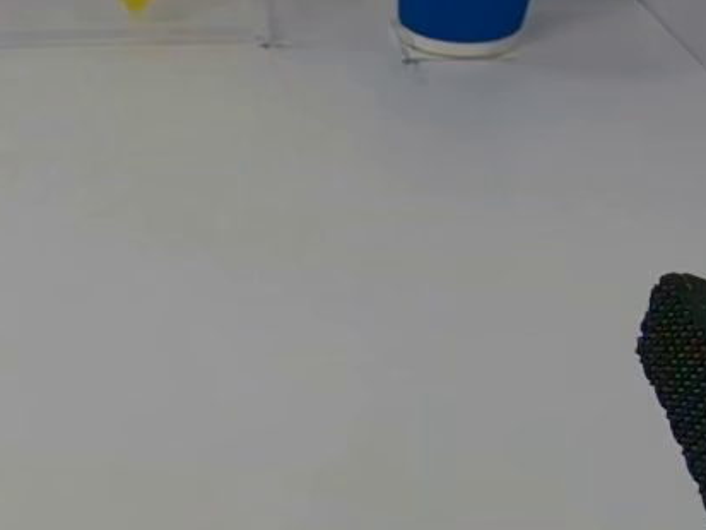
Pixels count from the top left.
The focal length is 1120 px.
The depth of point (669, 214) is 0.439 metres.
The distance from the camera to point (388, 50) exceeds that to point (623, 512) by 0.246 metres.
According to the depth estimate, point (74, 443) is 0.304 metres from the camera.
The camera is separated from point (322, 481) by 0.303 metres.
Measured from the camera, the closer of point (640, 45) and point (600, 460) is point (600, 460).
